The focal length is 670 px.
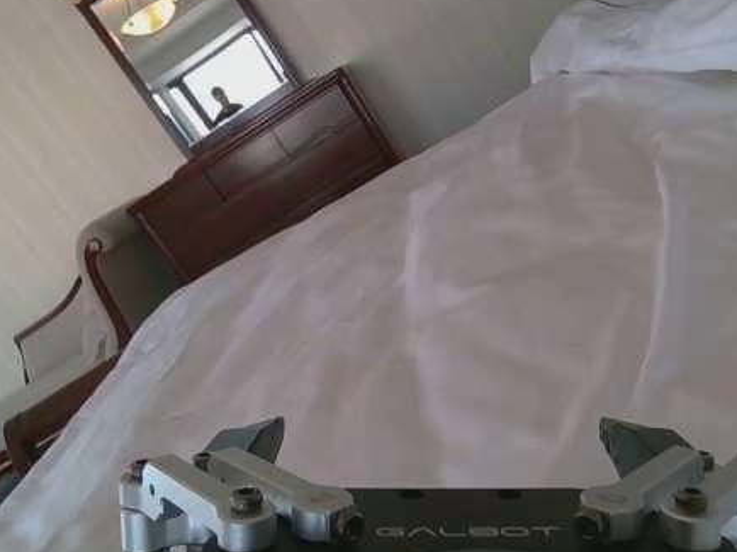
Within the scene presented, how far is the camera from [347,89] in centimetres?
290.8

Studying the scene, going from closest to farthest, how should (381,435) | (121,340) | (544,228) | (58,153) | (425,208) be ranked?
(381,435) → (544,228) → (425,208) → (121,340) → (58,153)

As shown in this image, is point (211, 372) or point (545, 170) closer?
point (545, 170)

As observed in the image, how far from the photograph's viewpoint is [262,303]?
0.999 metres

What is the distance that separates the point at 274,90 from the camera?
3343 millimetres

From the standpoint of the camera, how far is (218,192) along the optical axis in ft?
10.091

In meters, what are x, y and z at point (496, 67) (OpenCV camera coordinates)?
(0.644, -1.045, 3.287)

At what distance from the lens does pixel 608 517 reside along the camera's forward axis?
0.114 meters

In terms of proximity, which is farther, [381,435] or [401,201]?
[401,201]

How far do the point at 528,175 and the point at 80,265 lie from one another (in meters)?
2.597

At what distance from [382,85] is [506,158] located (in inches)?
104.02

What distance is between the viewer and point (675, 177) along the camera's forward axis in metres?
0.545

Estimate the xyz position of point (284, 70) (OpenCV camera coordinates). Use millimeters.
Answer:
(-406, -1010, 3296)

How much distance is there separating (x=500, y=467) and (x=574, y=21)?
1124 millimetres

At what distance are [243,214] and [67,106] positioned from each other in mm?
1153

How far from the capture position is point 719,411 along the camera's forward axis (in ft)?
1.036

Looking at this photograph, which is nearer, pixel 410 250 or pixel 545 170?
pixel 545 170

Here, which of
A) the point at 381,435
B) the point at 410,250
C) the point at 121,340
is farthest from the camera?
the point at 121,340

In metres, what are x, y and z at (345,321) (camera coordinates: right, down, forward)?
(-0.023, 0.049, 0.710)

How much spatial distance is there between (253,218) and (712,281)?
2.819 meters

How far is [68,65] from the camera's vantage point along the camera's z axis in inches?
132.75

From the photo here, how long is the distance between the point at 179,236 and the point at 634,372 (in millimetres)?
2964

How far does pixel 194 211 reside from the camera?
3.104 metres
